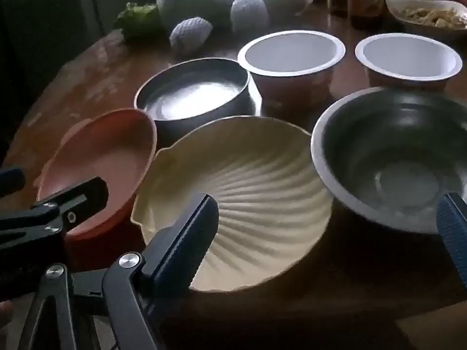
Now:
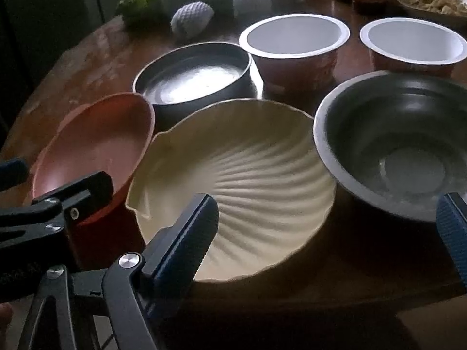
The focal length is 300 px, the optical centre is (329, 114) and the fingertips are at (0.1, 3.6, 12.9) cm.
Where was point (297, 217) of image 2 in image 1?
[295, 230]
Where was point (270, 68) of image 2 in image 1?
[268, 85]
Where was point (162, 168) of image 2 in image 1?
[164, 183]
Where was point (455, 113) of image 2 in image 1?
[447, 127]
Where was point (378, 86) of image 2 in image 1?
[373, 102]
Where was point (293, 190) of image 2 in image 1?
[291, 205]
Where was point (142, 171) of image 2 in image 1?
[146, 186]
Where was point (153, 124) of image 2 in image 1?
[155, 140]
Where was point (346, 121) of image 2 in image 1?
[342, 137]
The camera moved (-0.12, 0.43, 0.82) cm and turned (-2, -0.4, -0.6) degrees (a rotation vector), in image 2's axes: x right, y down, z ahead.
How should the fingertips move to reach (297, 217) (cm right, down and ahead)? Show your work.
Same point in image 1: (295, 230)
Lens distortion: small
Corrected for the turn = (295, 230) rotated by (2, 0.4, 0.6) degrees = (296, 218)
Shift in x = 296 − 297 = -1 px, too small to triangulate
Depth by eye ≈ 17.7 cm
Right of the camera ≈ -2.0 cm
Down from the camera ≈ 6.4 cm
From the fingertips = (right, down, depth) − fingertips = (-2.0, 6.4, 17.7) − (0.1, 3.6, 12.9) = (-2.1, 2.8, 4.8) cm
Would the fingertips close on that exact spot? no
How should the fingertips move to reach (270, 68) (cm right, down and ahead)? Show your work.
Same point in image 1: (268, 85)
Lens distortion: small
Corrected for the turn = (268, 85) rotated by (2, 0.4, 0.6) degrees = (270, 74)
Shift in y = 74 − 68 = 6 px, too small to triangulate
Depth by eye ≈ 26.4 cm
Right of the camera = (x − centre x) × depth ÷ focal length = (270 − 329) × 26.4 ÷ 300 = -5.2 cm
Down from the camera = (y − centre y) × depth ÷ focal length = (68 − 114) × 26.4 ÷ 300 = -4.0 cm
From the fingertips = (right, down, depth) − fingertips = (-5.2, -4.0, 26.4) − (0.1, 3.6, 12.9) = (-5.3, -7.6, 13.5) cm
Would the fingertips close on that exact spot? no
